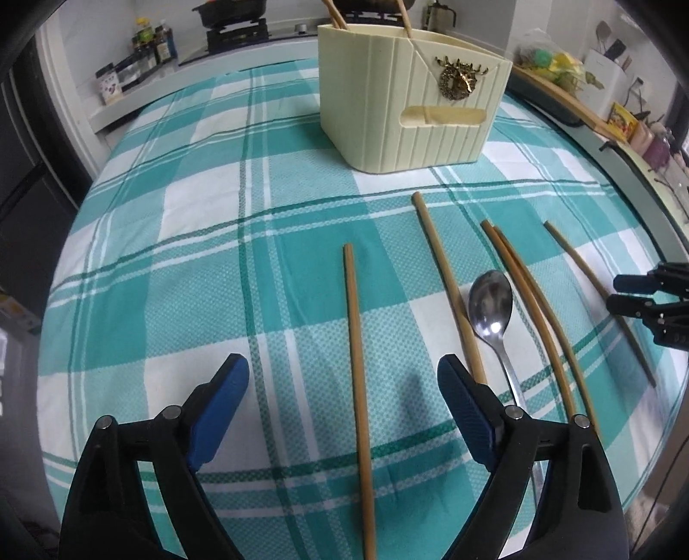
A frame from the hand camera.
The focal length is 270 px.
- What distance is pixel (305, 275) from the camera at? Measure in mm.
- 167 millimeters
- Quick one: depth of pixel (281, 390)? Measure in mm.
- 130 millimeters
- Please report the distance between the lens and pixel (353, 344). Measure in mm.
- 144 millimeters
